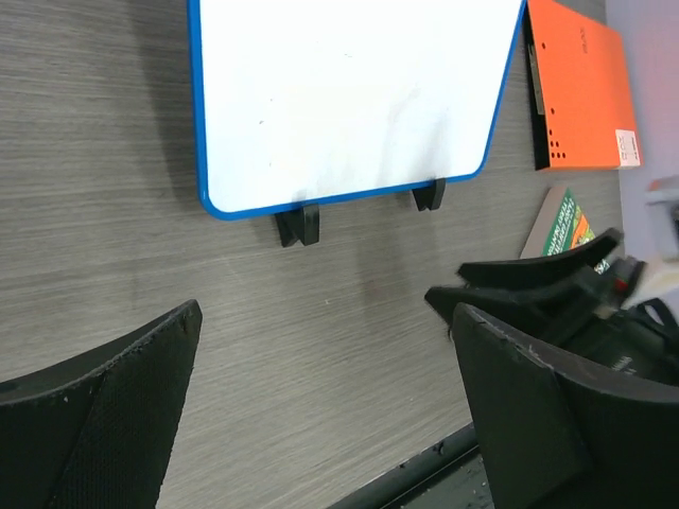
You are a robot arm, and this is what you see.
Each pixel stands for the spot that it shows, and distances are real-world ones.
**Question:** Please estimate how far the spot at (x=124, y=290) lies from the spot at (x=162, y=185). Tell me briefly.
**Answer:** Estimated: 0.074m.

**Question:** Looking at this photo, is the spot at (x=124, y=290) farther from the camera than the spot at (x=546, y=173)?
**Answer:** Nope

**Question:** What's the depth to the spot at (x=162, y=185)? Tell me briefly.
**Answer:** Approximately 0.282m.

